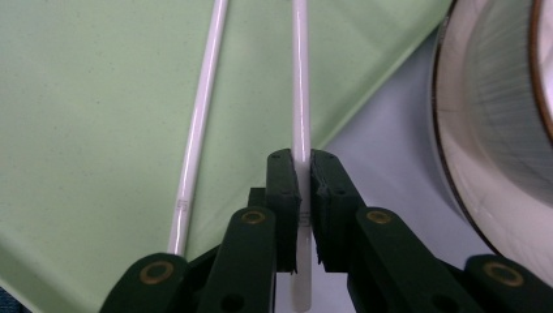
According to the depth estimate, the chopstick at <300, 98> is 96 millimeters from the camera.
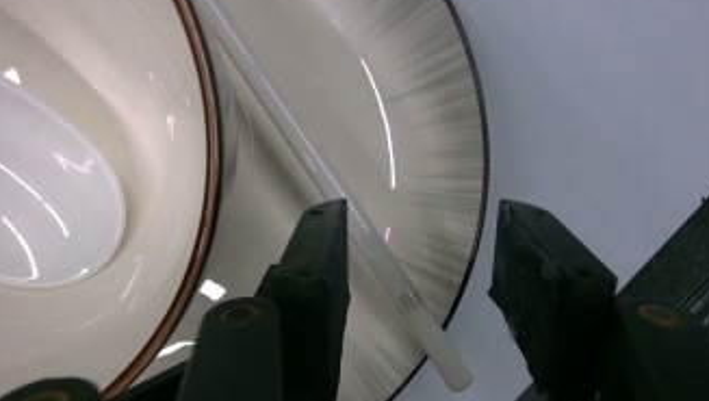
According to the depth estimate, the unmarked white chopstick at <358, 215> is 136 millimeters from the camera.
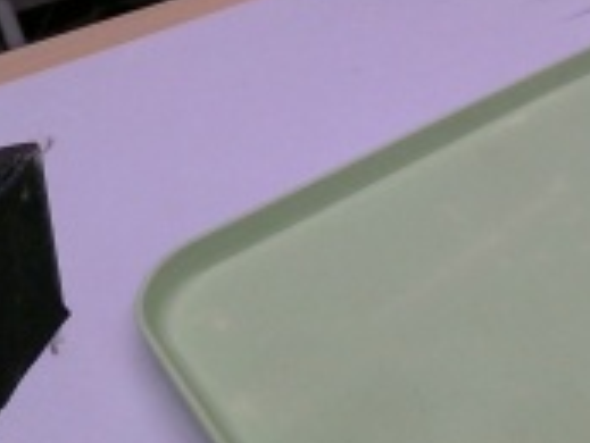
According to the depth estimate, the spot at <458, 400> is 227 millimeters from the camera.
